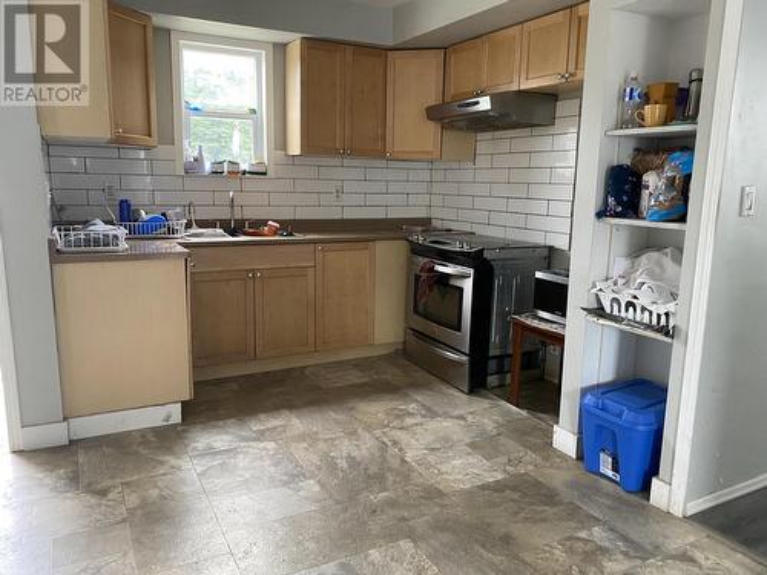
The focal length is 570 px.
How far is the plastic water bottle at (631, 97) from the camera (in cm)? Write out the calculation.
Endpoints: (634, 72), (630, 127)
Physical size ≈ 23.4 cm
Size in pixels = √((634 - 630)² + (127 - 72)²) = 55 px
Depth = focal length × physical size / size in pixels = 570 × 23.4 / 55 = 242.5 cm
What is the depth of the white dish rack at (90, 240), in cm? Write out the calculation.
Endpoints: (53, 238), (126, 238)
Physical size ≈ 35.7 cm
Size in pixels = 126 - 53 = 73 px
Depth = focal length × physical size / size in pixels = 570 × 35.7 / 73 = 278.8 cm
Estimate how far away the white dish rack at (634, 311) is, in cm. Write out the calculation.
Endpoints: (596, 302), (675, 316)
Physical size ≈ 33.6 cm
Size in pixels = √((675 - 596)² + (316 - 302)²) = 80 px
Depth = focal length × physical size / size in pixels = 570 × 33.6 / 80 = 239.4 cm
